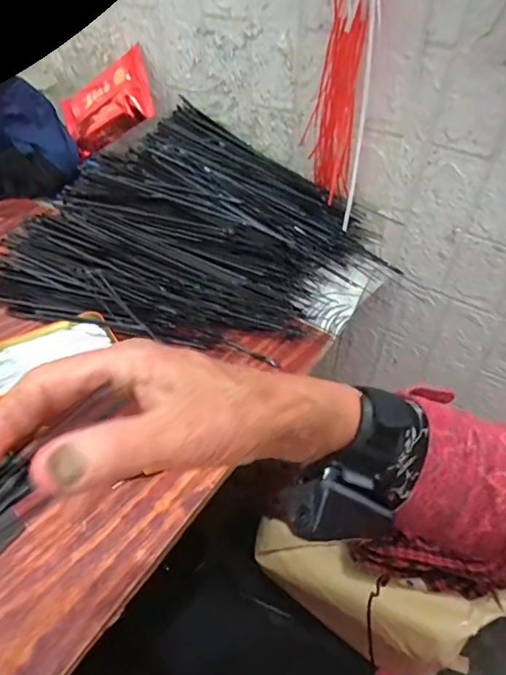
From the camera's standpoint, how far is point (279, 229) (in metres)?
0.649

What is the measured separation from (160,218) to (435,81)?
1.240 ft

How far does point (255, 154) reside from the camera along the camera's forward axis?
2.428 feet

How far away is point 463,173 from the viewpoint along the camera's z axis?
624 millimetres

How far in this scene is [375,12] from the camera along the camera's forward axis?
1.750 feet

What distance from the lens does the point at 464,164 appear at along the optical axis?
2.022 feet

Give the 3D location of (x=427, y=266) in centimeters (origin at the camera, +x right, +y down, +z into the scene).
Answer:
(25.7, -10.5, 72.3)

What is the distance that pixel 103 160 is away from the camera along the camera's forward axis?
71.9 centimetres

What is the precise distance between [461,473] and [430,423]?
0.111ft

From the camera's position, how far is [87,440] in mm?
189

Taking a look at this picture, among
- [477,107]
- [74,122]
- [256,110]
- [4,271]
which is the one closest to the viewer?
[477,107]

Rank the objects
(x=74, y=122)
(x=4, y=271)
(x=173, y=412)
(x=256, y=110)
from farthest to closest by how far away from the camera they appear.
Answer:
(x=74, y=122)
(x=256, y=110)
(x=4, y=271)
(x=173, y=412)

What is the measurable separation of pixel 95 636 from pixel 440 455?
283 millimetres

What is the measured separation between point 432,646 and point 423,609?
0.054m

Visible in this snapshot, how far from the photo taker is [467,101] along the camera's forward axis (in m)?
0.573

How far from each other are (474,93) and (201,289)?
389 mm

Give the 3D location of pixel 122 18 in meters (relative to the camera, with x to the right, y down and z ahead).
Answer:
(-0.210, -0.511, 0.788)

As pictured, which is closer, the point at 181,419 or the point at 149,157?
the point at 181,419

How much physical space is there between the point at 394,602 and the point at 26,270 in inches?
29.93

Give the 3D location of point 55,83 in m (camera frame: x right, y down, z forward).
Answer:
(-0.370, -0.477, 0.922)

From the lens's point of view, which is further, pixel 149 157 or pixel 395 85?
pixel 149 157

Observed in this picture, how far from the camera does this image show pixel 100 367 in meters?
0.222

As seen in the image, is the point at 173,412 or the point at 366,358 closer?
the point at 173,412
